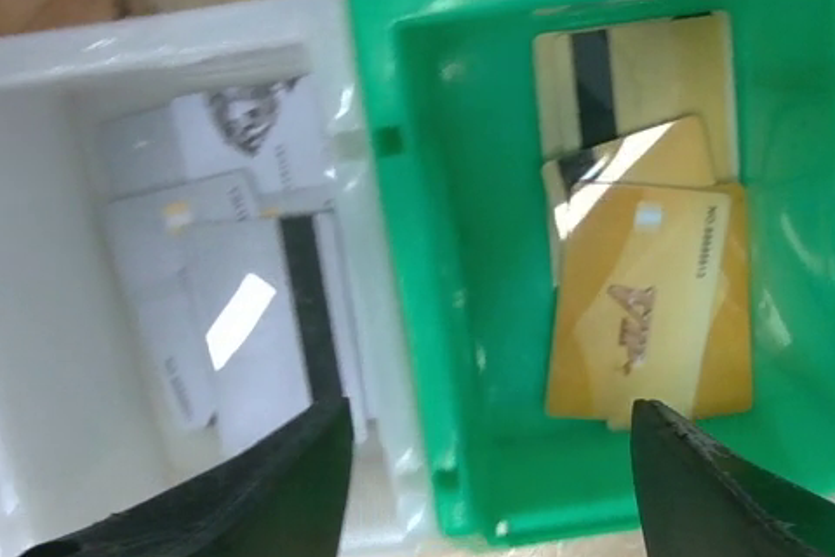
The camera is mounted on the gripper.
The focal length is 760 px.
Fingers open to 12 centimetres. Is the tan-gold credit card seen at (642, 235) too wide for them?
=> Nope.
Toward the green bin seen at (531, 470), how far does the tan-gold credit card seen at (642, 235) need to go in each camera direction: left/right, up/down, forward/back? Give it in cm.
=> 4 to the left, then 8 down, then 0 forward
